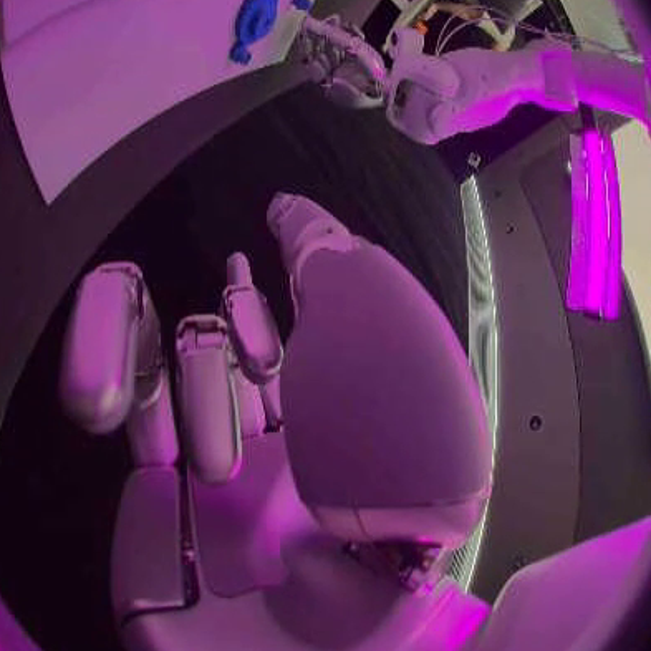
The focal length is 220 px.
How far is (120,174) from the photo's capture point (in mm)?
146

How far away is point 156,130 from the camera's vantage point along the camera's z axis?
157 mm

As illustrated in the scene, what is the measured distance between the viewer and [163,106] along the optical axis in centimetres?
14.0

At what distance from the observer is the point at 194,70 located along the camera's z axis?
0.140m

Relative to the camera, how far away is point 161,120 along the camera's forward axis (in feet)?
0.505

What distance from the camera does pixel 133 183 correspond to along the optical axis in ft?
0.578

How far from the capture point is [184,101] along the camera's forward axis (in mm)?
167

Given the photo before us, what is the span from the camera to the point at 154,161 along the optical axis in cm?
19.2

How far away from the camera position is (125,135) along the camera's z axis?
11.7 cm

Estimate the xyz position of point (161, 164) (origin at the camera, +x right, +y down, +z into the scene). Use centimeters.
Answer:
(-21.3, -16.7, 21.0)
